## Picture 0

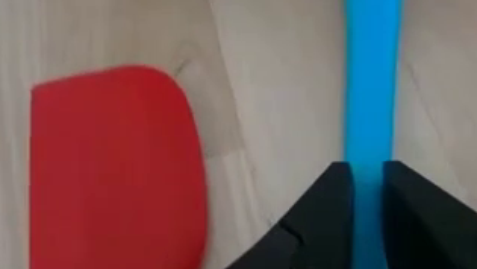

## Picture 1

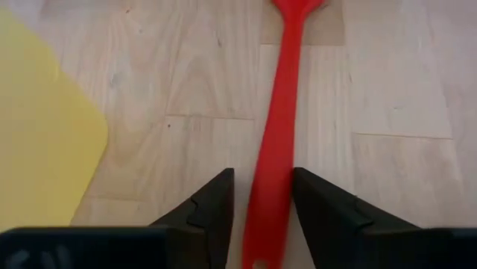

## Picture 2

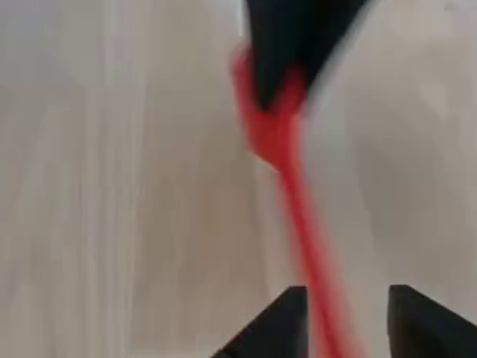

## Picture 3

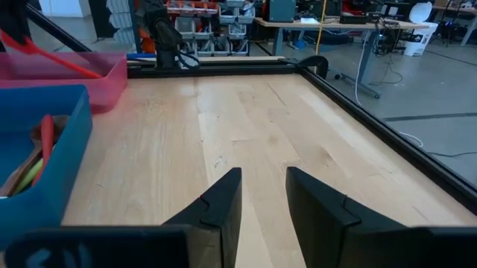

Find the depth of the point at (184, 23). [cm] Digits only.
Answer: 205.4
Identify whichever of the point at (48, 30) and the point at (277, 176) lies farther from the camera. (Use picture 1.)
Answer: point at (48, 30)
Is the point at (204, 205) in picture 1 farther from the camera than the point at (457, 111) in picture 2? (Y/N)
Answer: N
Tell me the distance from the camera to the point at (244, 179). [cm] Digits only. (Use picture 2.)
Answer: 20.9
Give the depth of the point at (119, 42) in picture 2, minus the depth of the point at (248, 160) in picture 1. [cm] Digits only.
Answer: 15.0
